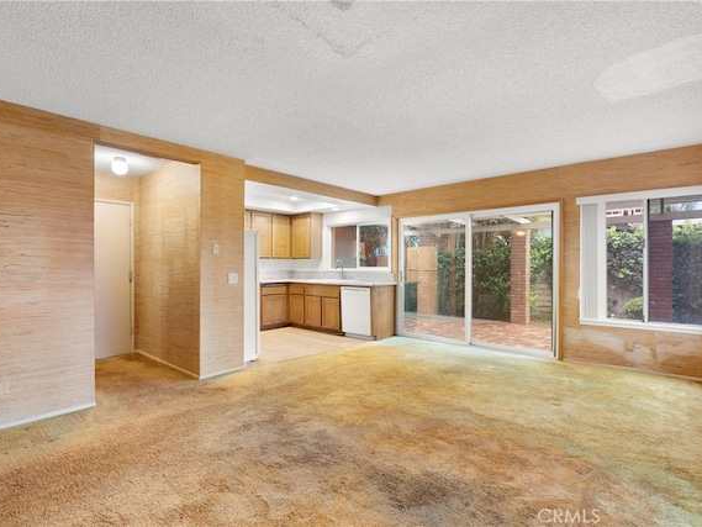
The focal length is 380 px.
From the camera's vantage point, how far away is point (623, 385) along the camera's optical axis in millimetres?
3935

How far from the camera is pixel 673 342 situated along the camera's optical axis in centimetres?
427

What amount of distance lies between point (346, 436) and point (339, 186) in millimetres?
4190

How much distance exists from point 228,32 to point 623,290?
16.2 ft

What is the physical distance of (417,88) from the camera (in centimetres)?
268

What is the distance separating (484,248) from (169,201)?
4368 millimetres

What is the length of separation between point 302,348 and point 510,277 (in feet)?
10.4

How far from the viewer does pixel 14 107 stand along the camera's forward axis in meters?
2.81

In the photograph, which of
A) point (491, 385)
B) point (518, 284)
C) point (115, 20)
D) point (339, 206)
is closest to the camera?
point (115, 20)

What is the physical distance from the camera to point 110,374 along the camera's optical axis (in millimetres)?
4140

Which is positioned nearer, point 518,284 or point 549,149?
point 549,149

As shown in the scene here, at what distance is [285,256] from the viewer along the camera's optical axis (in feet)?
26.1

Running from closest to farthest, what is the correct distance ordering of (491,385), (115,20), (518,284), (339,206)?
(115,20) → (491,385) → (518,284) → (339,206)

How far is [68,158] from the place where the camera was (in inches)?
122

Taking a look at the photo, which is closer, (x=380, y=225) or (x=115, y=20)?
(x=115, y=20)

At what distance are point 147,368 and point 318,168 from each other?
324 centimetres

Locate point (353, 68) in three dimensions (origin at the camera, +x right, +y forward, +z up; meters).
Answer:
(0.01, 2.39, 1.24)

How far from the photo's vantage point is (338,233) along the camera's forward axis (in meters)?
7.87

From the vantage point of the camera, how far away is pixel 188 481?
210 centimetres

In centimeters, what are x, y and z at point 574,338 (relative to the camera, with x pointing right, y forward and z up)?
(282, 487, -95)

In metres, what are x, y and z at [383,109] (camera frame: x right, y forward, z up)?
(0.25, 3.04, 1.24)

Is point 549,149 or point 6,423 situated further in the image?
point 549,149

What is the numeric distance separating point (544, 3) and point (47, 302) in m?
3.92
